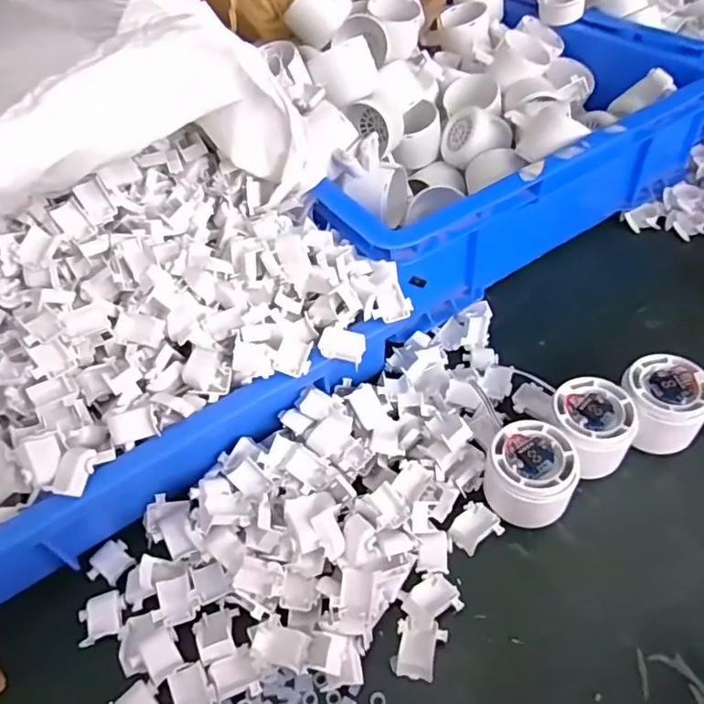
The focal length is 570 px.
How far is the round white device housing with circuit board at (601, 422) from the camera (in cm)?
41.4
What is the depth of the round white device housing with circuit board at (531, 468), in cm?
39.3
